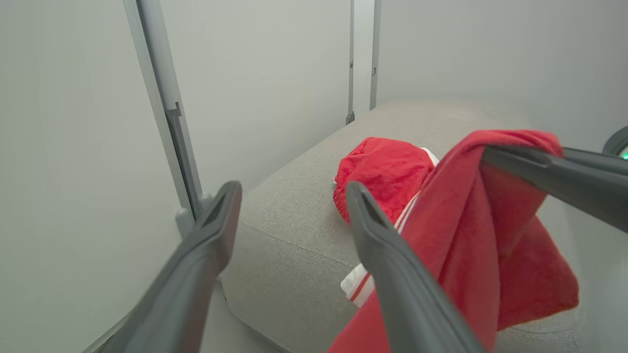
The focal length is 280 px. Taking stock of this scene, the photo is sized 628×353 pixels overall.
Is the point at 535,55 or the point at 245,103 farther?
the point at 535,55

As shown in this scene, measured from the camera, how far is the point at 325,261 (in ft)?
1.252

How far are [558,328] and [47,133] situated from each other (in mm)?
738

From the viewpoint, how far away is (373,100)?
1412mm

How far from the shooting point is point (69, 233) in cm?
46.9

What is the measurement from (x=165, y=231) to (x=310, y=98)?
0.743 meters

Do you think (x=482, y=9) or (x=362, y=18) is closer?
(x=482, y=9)

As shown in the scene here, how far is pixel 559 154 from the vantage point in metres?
0.121

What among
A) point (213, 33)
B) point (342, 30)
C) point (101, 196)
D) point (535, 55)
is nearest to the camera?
point (101, 196)

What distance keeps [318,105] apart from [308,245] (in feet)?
2.958

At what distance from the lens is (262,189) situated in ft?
1.795

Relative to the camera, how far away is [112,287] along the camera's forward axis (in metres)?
0.560

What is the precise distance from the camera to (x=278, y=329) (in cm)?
46.4

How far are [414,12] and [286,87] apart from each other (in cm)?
66.7

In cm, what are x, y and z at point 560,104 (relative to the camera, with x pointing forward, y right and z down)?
(99.7, 90.4, -26.5)

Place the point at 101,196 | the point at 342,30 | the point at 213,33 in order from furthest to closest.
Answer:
the point at 342,30, the point at 213,33, the point at 101,196

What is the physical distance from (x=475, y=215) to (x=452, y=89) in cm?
123.5

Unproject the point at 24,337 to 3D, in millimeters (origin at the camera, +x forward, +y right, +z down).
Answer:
(430, -506, 283)

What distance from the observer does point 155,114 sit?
574 millimetres

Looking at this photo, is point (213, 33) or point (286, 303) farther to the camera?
point (213, 33)

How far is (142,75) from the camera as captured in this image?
533mm

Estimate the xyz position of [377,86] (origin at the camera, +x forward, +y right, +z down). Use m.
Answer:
(1.371, 0.318, -0.451)

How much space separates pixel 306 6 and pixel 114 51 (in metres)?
0.712
